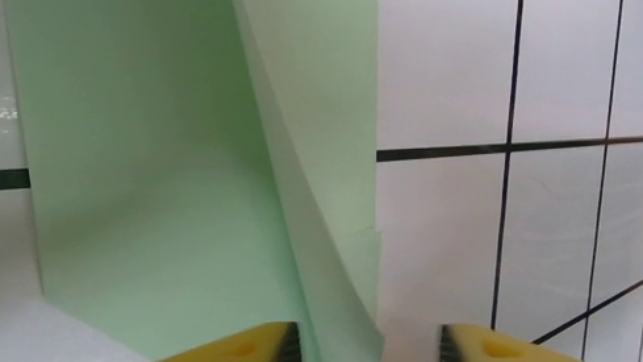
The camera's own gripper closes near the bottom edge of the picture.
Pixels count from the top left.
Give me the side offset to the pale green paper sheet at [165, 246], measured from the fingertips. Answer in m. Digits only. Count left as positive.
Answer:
0.049
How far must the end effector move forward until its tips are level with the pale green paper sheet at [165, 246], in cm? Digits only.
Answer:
3.3
